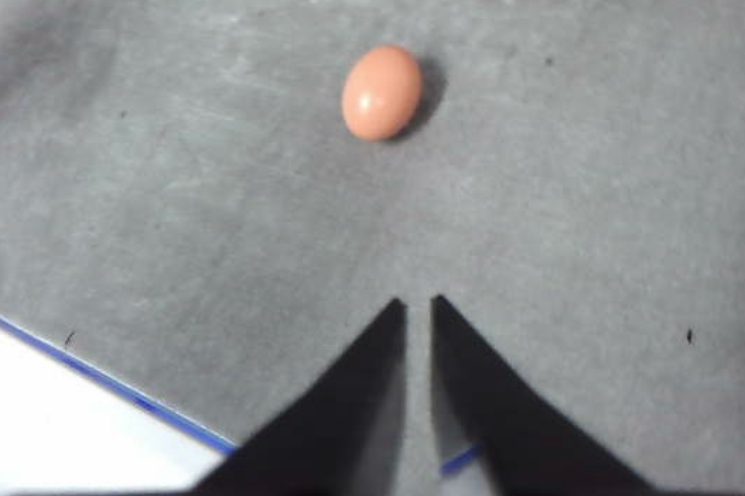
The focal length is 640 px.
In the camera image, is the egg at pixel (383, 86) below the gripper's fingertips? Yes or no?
No.
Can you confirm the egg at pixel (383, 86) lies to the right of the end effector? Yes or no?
No.
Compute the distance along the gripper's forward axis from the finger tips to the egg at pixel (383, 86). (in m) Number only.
0.240
